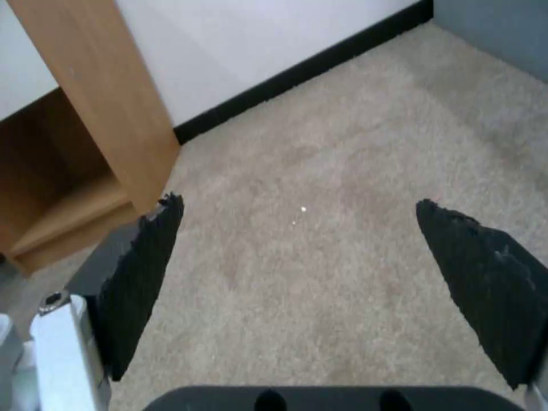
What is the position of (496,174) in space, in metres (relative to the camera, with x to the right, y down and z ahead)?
(0.299, -0.033, 0.374)

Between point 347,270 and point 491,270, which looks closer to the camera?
point 491,270

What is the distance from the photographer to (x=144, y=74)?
818 millimetres

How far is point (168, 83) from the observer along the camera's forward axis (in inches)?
34.02

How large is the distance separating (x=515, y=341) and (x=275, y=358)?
28.7 centimetres

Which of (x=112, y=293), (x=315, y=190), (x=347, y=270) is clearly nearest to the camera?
(x=112, y=293)

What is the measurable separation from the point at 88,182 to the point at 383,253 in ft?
2.827

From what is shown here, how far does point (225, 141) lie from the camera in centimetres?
81.5

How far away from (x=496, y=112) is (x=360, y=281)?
32.7 cm

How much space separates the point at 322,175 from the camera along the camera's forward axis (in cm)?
52.6

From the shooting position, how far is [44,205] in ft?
2.751

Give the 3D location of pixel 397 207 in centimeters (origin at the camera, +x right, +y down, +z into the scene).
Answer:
(17.9, 0.0, 40.4)

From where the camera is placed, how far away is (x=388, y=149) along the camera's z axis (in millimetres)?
499

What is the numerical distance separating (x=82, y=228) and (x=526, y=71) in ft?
3.182

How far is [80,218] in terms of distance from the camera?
683 millimetres

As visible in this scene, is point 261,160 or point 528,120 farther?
point 261,160

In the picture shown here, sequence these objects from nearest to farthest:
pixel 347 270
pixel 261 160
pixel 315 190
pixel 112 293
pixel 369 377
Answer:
pixel 112 293
pixel 369 377
pixel 347 270
pixel 315 190
pixel 261 160

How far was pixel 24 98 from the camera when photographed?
1.802ft

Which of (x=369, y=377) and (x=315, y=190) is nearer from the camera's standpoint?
(x=369, y=377)

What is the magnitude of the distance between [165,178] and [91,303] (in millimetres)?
783

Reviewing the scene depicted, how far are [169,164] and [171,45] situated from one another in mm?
261

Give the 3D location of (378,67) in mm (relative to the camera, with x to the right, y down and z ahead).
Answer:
(273, -277, 732)

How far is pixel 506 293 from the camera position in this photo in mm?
75
